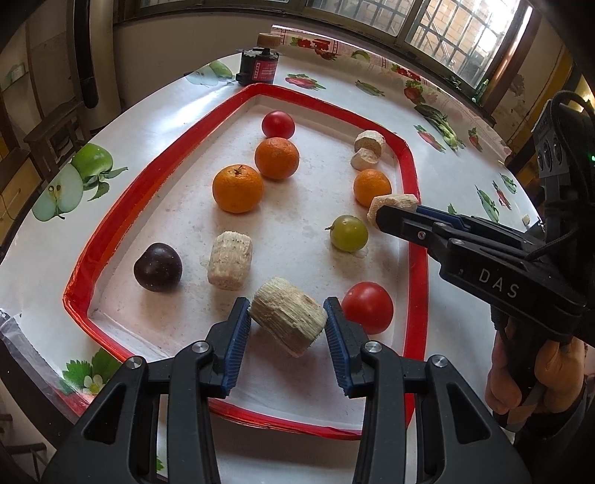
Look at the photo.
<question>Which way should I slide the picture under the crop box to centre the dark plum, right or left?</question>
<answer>right</answer>
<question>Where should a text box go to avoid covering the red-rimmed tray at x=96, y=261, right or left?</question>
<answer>right</answer>
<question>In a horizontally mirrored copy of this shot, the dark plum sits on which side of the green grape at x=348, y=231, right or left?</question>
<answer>right</answer>
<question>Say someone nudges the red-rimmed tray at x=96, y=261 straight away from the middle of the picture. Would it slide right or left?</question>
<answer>left</answer>
